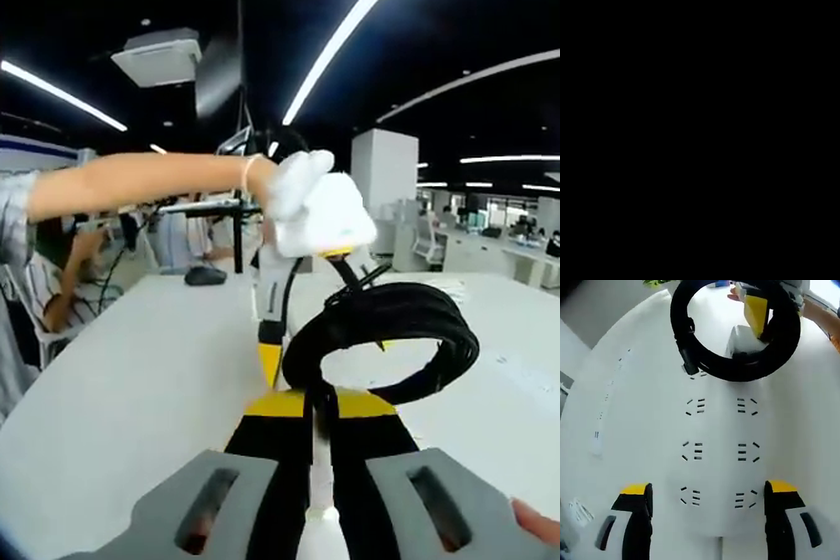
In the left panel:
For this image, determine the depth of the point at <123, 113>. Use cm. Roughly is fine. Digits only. 334
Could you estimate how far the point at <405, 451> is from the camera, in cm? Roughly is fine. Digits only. 6
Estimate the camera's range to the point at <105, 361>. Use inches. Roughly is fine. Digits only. 11
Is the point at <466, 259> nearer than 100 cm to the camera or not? no
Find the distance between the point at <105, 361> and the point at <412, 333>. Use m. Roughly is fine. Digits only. 0.35
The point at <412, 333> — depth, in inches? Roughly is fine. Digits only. 3
